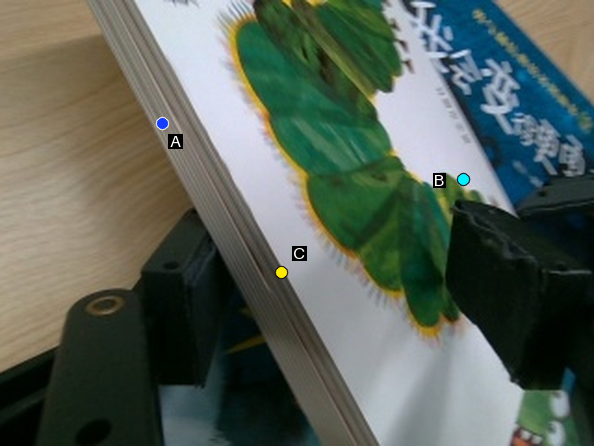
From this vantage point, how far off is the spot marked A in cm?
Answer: From the lens, the spot marked A is about 8.0 cm away.
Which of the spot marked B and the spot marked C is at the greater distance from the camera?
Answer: When the spot marked B and the spot marked C are compared by camera distance, the farther is the spot marked B.
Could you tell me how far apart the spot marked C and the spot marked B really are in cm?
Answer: A string stretched from the spot marked C to the spot marked B would measure 10.2 cm.
